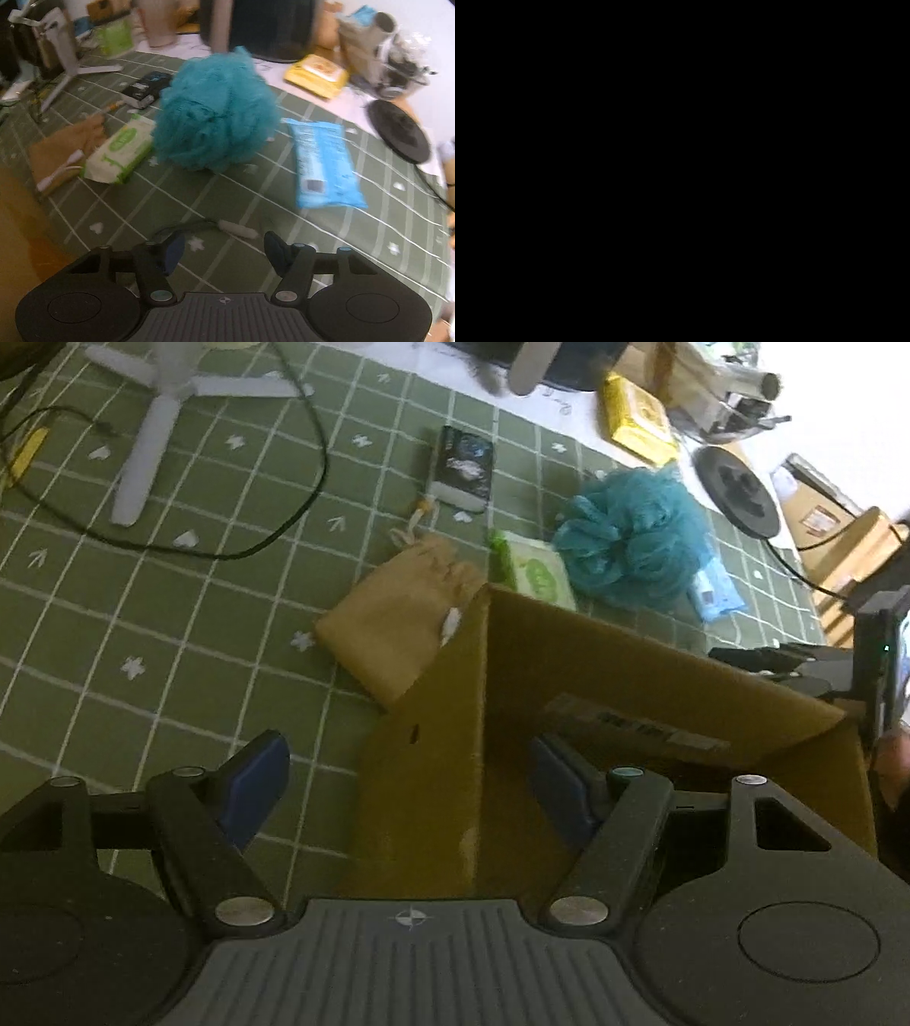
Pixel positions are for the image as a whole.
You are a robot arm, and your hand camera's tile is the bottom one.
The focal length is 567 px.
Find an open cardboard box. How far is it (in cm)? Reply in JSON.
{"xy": [605, 706], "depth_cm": 26.5}
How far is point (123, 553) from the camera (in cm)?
34.9
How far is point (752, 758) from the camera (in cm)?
30.8
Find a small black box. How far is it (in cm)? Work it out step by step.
Location: (464, 463)
Opposite edges: (433, 463), (491, 478)
Size in pixels = √((491 - 433)² + (478 - 463)²) = 60 px
Actual size ≈ 5.1 cm
Depth = focal length × actual size / size in pixels = 567 × 5.1 / 60 = 48.2 cm
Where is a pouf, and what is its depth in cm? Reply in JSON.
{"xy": [630, 535], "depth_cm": 42.1}
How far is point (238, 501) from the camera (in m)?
0.400
